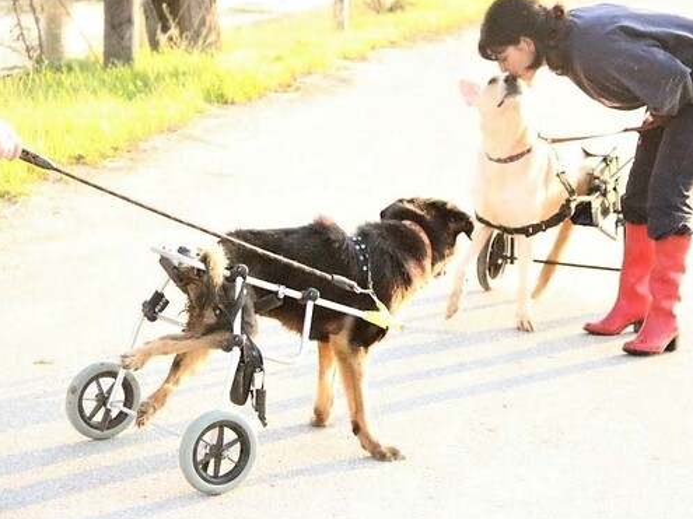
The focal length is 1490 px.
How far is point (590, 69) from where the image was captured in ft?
21.0

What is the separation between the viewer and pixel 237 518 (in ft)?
16.6

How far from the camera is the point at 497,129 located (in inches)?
266

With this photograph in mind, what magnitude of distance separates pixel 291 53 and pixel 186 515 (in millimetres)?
9381

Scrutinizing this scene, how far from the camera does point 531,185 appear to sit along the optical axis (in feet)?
22.8

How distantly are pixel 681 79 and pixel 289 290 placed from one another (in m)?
2.18

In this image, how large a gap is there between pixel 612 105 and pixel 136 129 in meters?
4.81

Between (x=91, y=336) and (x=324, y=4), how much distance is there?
1238 centimetres

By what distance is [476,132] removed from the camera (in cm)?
1190

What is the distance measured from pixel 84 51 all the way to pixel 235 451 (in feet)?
33.7

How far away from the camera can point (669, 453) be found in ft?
18.9

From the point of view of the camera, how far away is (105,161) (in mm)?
9927

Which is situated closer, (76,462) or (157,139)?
(76,462)

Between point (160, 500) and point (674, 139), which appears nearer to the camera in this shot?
point (160, 500)

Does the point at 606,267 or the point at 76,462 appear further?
the point at 606,267

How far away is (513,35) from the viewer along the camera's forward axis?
6293 mm

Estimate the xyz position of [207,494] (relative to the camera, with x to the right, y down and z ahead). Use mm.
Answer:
(-481, 816, 5197)

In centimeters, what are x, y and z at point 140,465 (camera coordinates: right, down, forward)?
(-75, 75, 547)

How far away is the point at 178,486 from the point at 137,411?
300mm

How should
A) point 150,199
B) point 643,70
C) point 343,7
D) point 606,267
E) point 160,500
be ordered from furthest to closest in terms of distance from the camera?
point 343,7
point 150,199
point 606,267
point 643,70
point 160,500

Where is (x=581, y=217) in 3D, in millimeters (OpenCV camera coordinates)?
(1169, -209, 7409)

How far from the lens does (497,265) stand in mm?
7881

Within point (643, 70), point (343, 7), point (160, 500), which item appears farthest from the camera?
point (343, 7)
